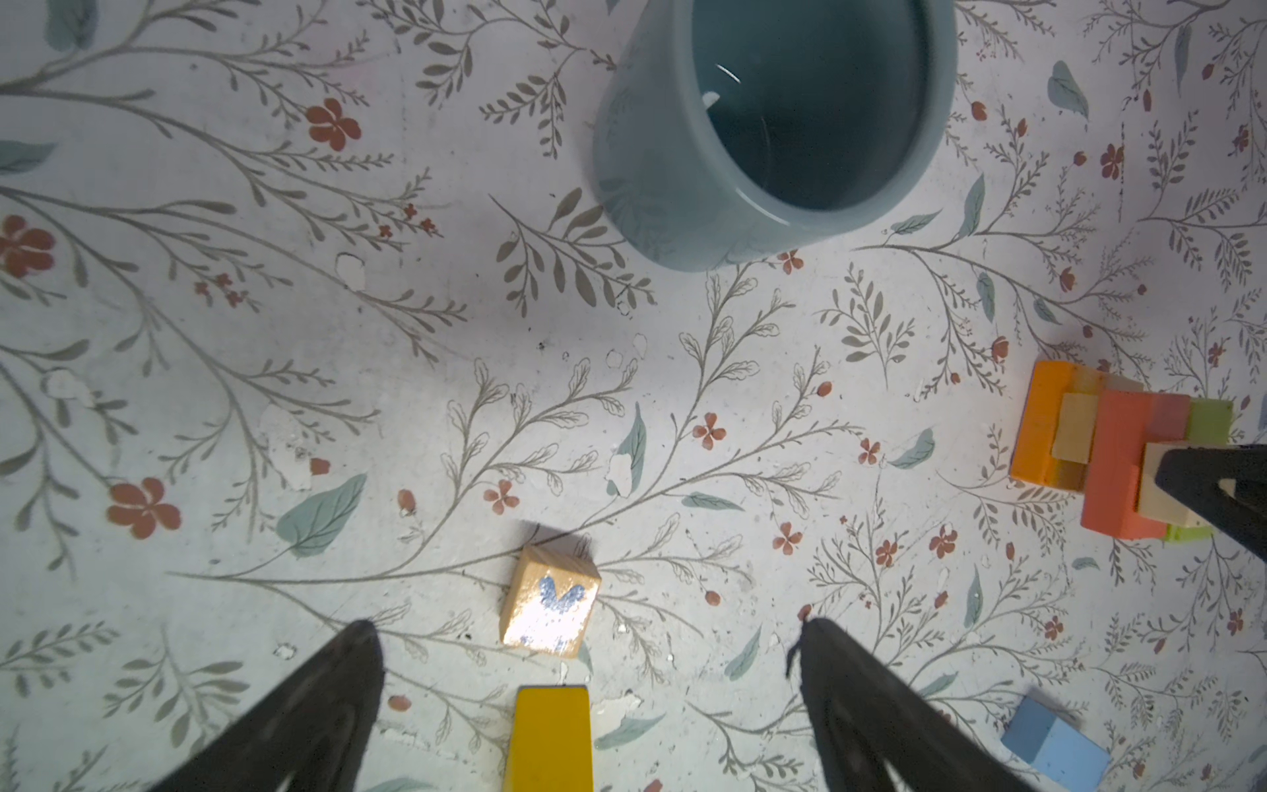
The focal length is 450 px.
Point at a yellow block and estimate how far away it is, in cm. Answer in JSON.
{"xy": [552, 752], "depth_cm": 16.8}
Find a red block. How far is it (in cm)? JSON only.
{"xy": [1124, 424], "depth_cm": 19.5}
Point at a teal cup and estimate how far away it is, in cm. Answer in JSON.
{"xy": [776, 108], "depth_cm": 15.6}
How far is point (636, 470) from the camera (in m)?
0.180
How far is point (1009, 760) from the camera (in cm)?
25.6
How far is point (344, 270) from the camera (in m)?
0.147
